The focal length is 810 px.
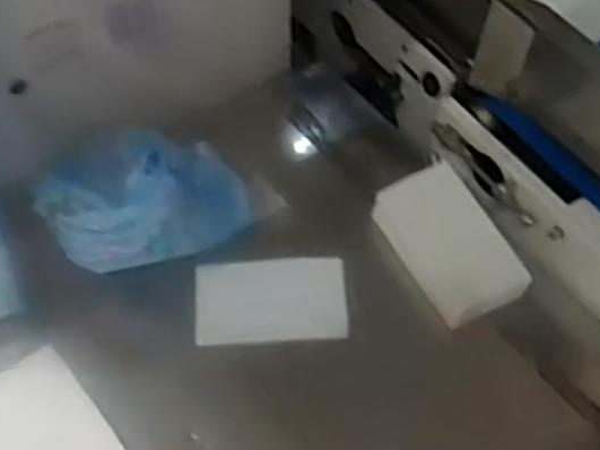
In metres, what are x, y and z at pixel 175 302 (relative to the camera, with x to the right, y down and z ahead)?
(-0.128, 0.079, 0.823)

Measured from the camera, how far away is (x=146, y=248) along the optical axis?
2.516 ft

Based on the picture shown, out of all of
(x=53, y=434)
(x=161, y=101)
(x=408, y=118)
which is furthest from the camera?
(x=408, y=118)

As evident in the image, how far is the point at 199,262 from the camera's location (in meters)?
0.844

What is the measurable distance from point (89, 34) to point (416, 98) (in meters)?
0.383

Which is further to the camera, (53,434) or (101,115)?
(101,115)

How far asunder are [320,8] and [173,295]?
468 millimetres

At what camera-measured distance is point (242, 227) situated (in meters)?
0.861

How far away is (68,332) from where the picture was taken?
786 millimetres

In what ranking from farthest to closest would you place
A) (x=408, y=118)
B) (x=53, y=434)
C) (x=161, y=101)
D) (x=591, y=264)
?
(x=408, y=118) > (x=161, y=101) > (x=591, y=264) > (x=53, y=434)

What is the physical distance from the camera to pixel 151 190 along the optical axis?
2.396 feet

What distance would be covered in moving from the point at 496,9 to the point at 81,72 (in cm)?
44.3

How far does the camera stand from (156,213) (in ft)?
2.429

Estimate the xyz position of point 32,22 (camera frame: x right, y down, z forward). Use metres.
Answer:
(-0.271, -0.205, 0.807)

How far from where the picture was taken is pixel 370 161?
0.946 metres

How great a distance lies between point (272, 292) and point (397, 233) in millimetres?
142

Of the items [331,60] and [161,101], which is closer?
[161,101]

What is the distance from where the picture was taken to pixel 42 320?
0.786 metres

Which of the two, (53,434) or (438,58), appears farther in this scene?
(438,58)

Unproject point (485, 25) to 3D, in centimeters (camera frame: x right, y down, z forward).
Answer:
(19.9, -21.4, 87.0)

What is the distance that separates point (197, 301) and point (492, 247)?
29.9 centimetres

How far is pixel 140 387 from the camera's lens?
2.517ft

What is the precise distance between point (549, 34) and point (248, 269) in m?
0.386
